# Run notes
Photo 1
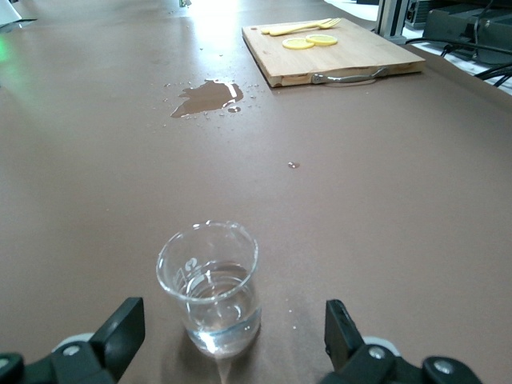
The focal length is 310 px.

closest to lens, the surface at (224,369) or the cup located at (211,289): surface at (224,369)
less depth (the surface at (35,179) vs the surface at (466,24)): surface at (35,179)
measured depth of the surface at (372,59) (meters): 0.48
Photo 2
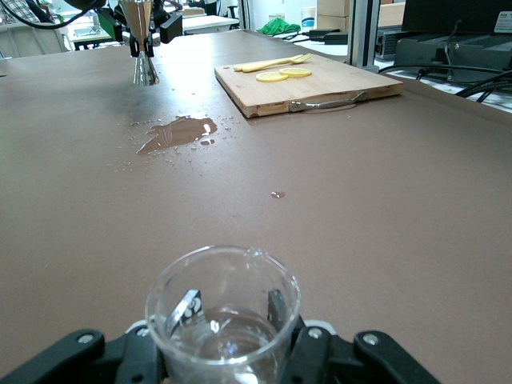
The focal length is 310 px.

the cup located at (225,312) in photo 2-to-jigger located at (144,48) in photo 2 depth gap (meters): 0.35
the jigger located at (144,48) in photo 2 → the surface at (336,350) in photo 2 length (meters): 0.52
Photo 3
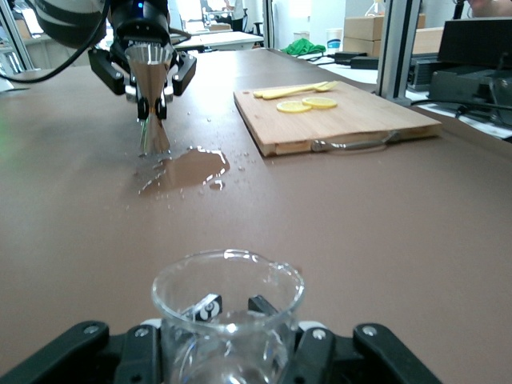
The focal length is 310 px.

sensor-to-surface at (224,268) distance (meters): 0.17
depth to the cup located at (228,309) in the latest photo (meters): 0.15
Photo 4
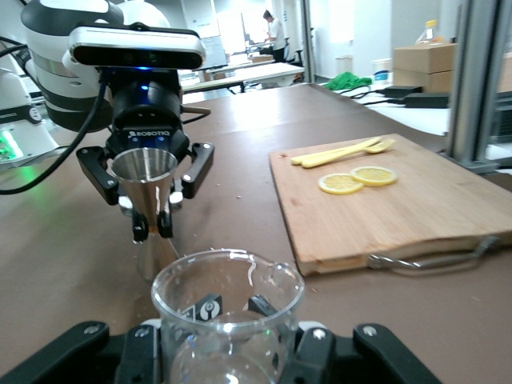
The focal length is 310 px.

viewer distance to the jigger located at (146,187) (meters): 0.24
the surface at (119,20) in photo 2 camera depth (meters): 0.50
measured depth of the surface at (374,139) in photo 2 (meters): 0.33
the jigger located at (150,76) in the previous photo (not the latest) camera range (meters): 0.34
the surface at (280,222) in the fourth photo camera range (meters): 0.38
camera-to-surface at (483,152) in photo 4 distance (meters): 0.43
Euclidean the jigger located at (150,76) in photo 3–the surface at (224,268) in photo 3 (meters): 0.26
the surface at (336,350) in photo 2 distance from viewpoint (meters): 0.10
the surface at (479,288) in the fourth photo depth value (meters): 0.24
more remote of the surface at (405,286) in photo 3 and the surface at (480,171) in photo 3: surface at (480,171) in photo 3
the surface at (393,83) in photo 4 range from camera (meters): 1.10
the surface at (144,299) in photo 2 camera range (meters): 0.18
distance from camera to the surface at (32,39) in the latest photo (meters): 0.37
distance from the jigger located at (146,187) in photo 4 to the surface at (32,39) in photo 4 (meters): 0.29
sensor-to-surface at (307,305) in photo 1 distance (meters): 0.19
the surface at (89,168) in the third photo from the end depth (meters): 0.34
